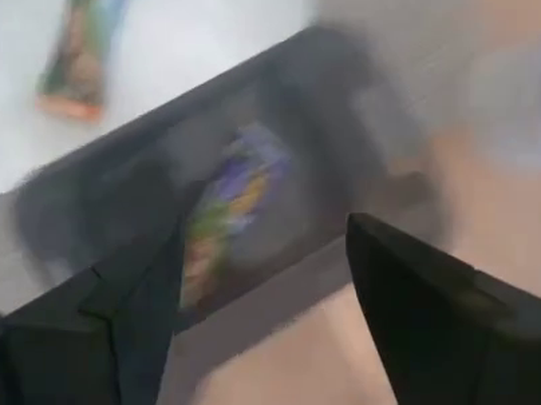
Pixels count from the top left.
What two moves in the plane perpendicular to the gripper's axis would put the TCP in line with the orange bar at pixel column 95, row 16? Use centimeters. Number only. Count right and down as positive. -8.0, -4.8
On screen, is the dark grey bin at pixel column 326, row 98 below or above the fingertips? above
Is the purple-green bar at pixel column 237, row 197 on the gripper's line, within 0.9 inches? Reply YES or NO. NO
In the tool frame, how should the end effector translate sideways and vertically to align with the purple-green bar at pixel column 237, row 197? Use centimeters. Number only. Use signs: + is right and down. 0.3, 5.7
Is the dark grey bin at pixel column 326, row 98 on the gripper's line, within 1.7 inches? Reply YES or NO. NO
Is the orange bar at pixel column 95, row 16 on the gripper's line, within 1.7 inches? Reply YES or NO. NO
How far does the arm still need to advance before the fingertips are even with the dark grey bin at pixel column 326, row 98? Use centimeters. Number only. 18.2
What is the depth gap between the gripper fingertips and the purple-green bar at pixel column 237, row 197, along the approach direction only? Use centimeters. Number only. 14.8
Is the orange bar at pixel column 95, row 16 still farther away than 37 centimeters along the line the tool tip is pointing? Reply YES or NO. NO
